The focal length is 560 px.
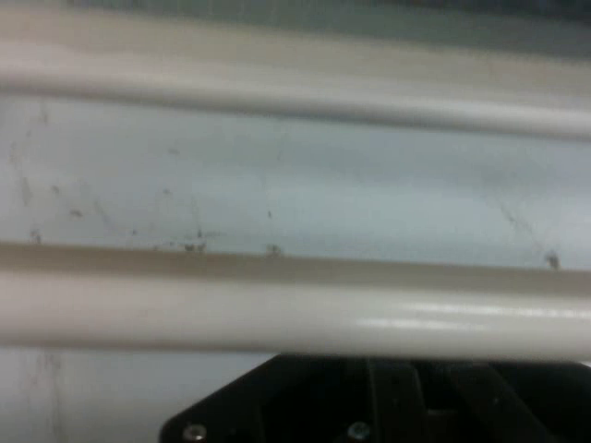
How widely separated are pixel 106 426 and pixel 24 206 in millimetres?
101

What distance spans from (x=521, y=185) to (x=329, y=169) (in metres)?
0.096

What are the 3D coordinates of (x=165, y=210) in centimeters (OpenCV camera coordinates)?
(-5.8, -0.4, 24.9)

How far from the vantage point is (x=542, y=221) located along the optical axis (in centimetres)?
27.0

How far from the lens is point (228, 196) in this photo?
0.256 metres

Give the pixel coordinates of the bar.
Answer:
(295, 314)

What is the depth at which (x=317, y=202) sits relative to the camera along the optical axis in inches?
10.26

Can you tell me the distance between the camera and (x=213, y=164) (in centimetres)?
26.3

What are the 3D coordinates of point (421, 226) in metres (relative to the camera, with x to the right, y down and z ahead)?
(0.059, 0.003, 0.262)

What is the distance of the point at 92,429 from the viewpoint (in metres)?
0.211

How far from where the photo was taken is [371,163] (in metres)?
0.274

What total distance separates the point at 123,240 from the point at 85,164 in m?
0.043

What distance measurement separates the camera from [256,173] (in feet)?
0.865

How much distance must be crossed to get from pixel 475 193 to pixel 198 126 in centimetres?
13.9

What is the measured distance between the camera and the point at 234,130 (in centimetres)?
27.3
